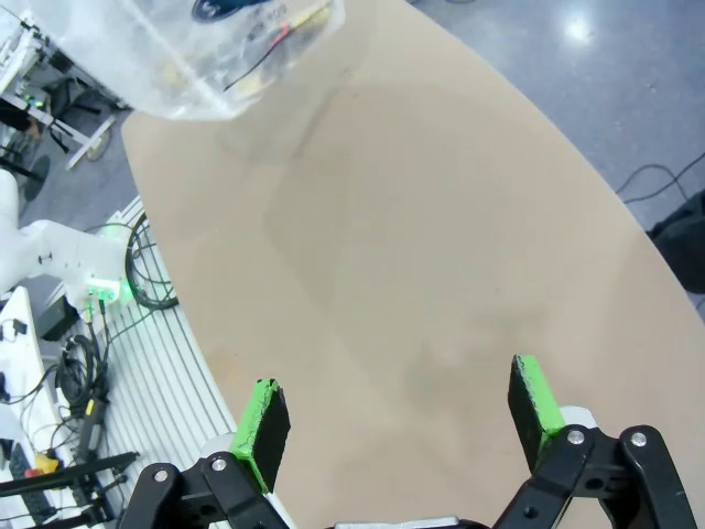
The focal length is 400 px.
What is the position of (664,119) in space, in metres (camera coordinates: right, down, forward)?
(0.861, -0.420, 0.773)

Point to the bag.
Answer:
[210,45]

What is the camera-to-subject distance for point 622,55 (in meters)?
0.835

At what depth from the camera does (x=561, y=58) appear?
0.902 m

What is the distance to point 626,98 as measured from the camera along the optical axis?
2.696ft

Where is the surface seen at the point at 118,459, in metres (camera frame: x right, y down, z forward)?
(-0.399, 0.323, 0.579)

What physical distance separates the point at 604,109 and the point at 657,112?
0.556ft

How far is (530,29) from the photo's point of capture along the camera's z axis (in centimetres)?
94.8

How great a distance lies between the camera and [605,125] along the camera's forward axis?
838mm

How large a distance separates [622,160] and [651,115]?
19.0cm

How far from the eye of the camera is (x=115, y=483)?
59.6cm

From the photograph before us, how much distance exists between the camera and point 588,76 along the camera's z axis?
86.8 cm

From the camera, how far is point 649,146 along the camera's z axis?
30.95 inches
